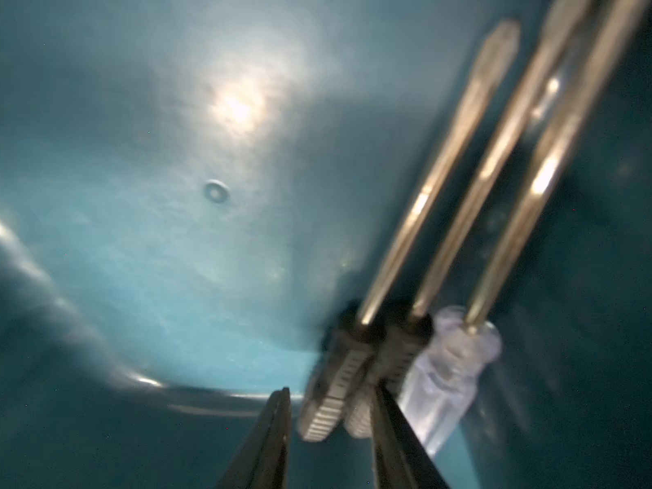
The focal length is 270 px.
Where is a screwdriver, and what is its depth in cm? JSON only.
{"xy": [336, 360], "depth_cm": 9.8}
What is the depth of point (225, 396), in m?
0.132
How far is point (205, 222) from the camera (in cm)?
8.2
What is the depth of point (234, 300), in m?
0.102
